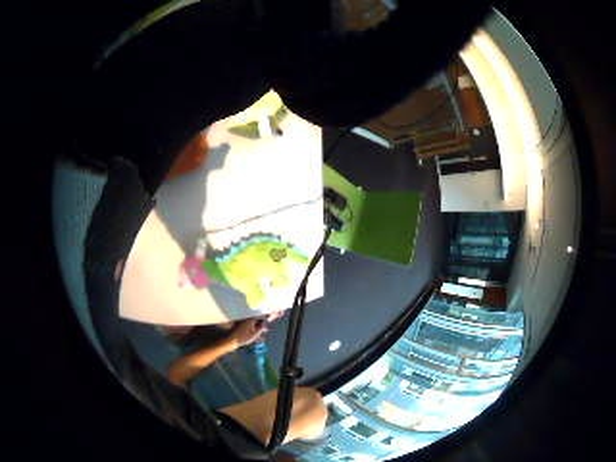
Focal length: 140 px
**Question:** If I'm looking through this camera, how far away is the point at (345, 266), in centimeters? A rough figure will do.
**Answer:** 152cm

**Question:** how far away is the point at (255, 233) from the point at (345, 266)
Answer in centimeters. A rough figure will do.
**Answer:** 138cm

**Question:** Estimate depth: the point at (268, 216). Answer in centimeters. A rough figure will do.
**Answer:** 32cm

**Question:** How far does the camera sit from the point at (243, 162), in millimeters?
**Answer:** 281mm

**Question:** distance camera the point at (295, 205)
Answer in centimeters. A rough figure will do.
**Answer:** 36cm

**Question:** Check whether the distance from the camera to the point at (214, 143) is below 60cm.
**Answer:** yes

